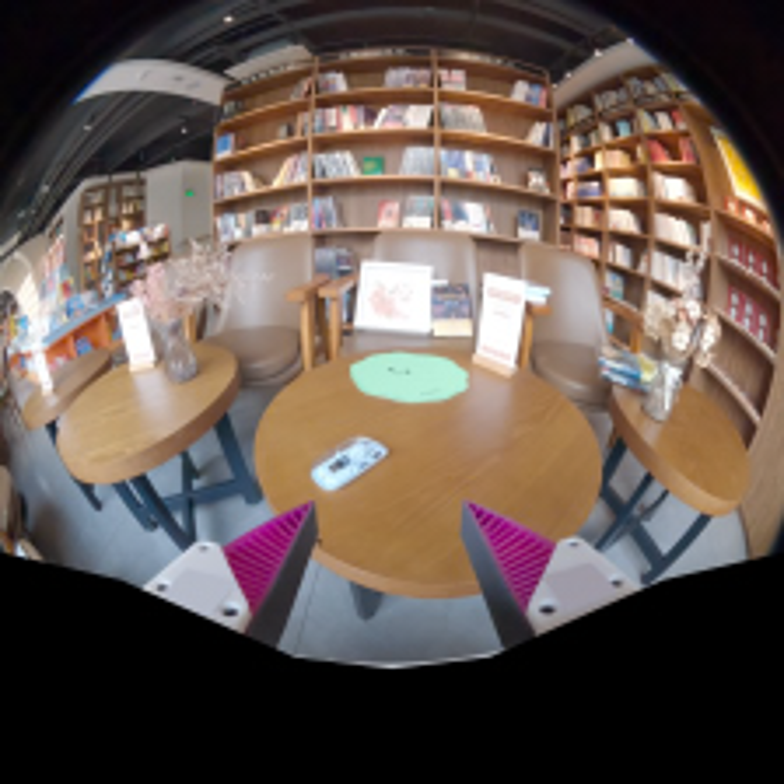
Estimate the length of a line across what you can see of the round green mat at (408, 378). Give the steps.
True span ~ 24.7 cm
Edges: (351, 378), (467, 378)
Apparent span = 467 - 351 = 116 px
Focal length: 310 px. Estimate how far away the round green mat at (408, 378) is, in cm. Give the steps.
Distance from the camera = focal length * true span / apparent span = 310 * 24.7 / 116 = 66.0 cm
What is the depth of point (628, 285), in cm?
234.9
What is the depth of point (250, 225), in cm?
195.0
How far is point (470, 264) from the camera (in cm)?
119.1
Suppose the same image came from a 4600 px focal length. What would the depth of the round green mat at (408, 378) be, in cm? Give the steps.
Distance from the camera = focal length * true span / apparent span = 4600 * 24.7 / 116 = 979.5 cm
